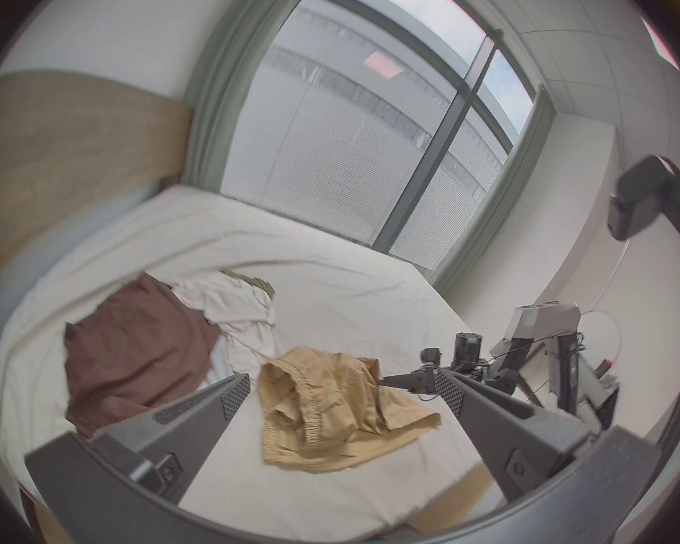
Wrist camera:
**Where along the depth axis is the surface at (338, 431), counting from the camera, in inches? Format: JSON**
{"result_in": 11.0}

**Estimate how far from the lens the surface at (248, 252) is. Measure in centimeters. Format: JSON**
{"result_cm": 72.4}

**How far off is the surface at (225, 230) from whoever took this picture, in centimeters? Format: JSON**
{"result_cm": 76.9}

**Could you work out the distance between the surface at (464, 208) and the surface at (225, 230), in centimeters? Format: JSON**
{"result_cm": 199.4}

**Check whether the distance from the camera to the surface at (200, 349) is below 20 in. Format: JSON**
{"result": true}

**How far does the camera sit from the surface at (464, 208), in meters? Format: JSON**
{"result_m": 1.696}

